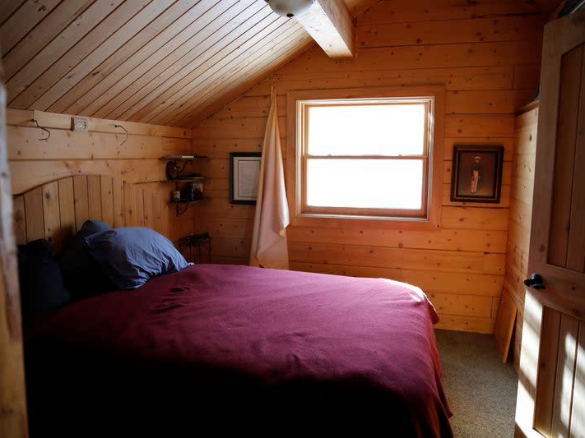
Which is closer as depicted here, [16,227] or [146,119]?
[16,227]

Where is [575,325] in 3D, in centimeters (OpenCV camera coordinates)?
(108, 41, 170)

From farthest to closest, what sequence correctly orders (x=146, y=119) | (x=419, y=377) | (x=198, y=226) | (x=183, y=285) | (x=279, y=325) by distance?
(x=198, y=226) > (x=146, y=119) > (x=183, y=285) > (x=279, y=325) > (x=419, y=377)

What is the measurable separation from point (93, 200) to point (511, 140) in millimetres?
2978

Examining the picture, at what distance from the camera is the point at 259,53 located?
3.17 meters

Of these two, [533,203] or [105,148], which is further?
[105,148]

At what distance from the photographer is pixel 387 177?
3.67 meters

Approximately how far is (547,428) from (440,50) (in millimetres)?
2626

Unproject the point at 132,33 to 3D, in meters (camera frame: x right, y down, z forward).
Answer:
(-0.80, -0.93, 2.17)

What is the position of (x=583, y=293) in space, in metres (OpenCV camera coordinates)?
(1.08, 0.28, 1.65)

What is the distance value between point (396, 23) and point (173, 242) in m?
2.54

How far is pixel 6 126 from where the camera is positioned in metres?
2.19

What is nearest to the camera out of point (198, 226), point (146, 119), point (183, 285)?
point (183, 285)

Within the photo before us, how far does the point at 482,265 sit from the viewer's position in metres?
3.44

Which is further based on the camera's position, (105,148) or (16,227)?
(105,148)

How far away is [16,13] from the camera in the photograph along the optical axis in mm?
1653

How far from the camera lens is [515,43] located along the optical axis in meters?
3.21

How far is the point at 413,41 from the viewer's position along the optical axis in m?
3.39

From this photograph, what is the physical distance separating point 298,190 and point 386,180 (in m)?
0.75

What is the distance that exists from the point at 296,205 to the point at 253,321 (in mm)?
1859

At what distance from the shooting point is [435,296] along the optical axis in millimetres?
3572

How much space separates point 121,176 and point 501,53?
9.48 feet

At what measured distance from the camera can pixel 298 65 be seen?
364 centimetres
